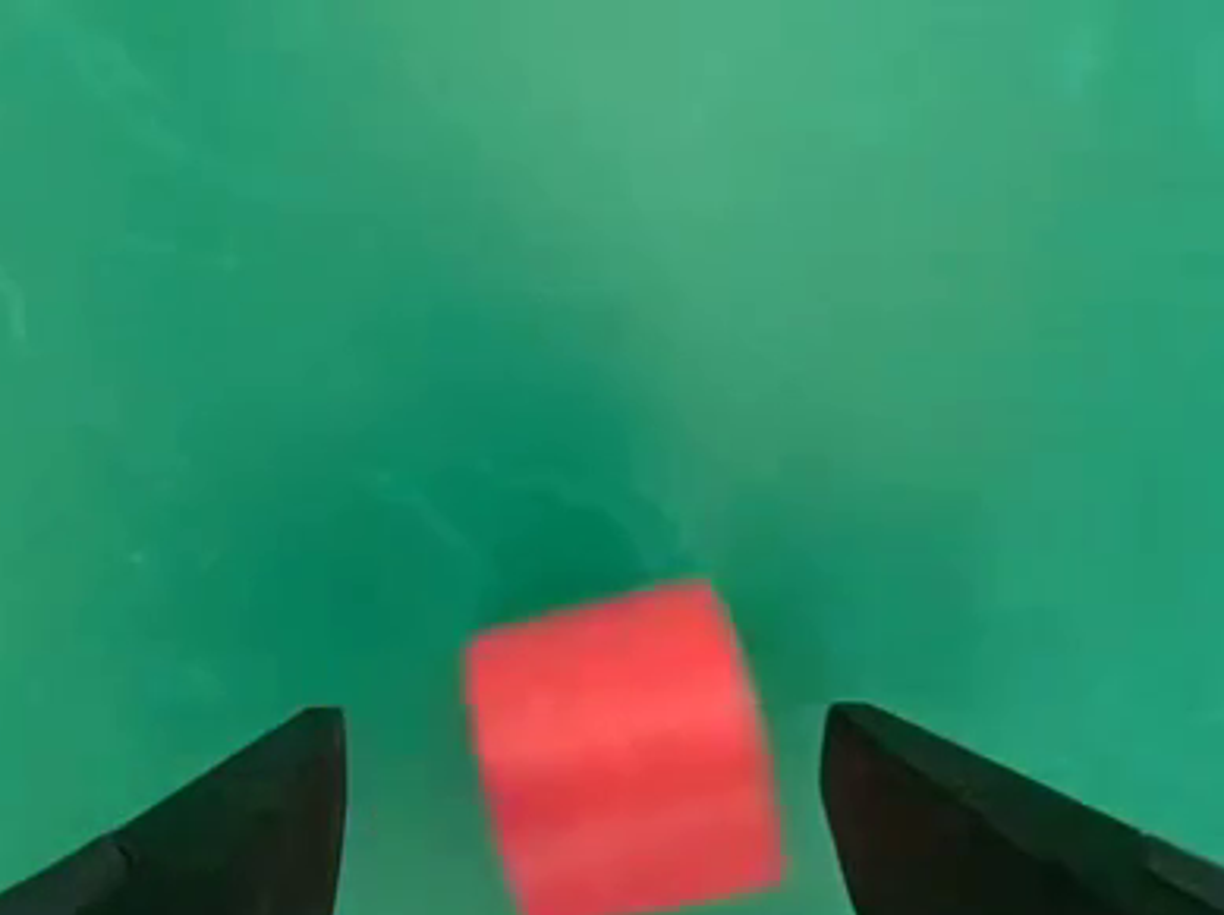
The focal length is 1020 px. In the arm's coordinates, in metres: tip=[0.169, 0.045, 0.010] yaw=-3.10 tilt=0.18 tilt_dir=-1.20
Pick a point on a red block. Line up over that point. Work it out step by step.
Red block: pixel (621, 756)
Going straight down, the gripper lands at: (581, 743)
Gap right in the image ≈ 0.002 m
Gap up in the image ≈ 0.006 m
Image right, in the arm's axes = (cos(yaw), sin(yaw)) = (cos(-3.10), sin(-3.10)) = (-0.999, -0.042)
Image up, in the arm's axes = (-sin(yaw), cos(yaw)) = (0.042, -0.999)
Move = gap right × image right + gap up × image up = 0.002 × (-0.999, -0.042) + 0.006 × (0.042, -0.999) = (-0.002, -0.006) m
Goal = tip + move = (0.169, 0.045) + (-0.002, -0.006) = (0.167, 0.039) m
Length of the move = √((-0.002)² + (-0.006)²) = 0.006 m
Lined up before the move (within 0.02 m)? 0.006 < 0.02, so yes
